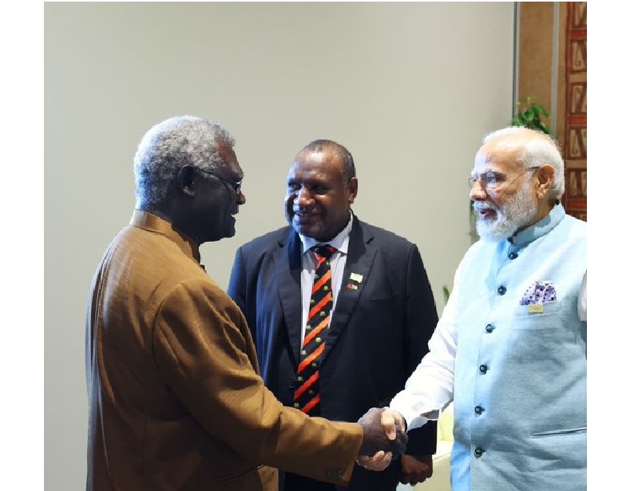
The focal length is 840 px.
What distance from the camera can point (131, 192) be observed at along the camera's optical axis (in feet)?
13.1

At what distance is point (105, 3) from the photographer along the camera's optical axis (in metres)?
3.85

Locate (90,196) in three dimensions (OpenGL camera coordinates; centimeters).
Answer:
(-105, 22, -386)

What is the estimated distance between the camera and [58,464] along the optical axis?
381 cm

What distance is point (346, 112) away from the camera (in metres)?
5.34

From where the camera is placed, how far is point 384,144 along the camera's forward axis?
573 cm

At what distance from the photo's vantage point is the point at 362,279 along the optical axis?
10.00 feet

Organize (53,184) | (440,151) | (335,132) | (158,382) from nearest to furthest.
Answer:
(158,382), (53,184), (335,132), (440,151)

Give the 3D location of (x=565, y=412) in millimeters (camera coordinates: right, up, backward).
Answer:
(685, -463, -2334)

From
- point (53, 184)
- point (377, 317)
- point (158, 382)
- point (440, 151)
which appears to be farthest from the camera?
point (440, 151)

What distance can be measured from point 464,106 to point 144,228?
4.97 m

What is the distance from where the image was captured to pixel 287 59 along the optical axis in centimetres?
482

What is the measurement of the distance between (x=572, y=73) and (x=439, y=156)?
1679 millimetres

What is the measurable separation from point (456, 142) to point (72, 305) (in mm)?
3740

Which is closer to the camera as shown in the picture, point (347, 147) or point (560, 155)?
point (560, 155)

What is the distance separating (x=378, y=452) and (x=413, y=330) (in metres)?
0.62

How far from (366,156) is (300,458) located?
3.60 meters

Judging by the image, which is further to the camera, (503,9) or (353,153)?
(503,9)

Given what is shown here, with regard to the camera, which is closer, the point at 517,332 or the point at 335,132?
the point at 517,332

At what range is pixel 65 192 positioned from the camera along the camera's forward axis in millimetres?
3777

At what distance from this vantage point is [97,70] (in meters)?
3.84

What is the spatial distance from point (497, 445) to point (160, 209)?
1.18 meters

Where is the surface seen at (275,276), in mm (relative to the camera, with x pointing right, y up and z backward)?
(-159, -114, -3090)
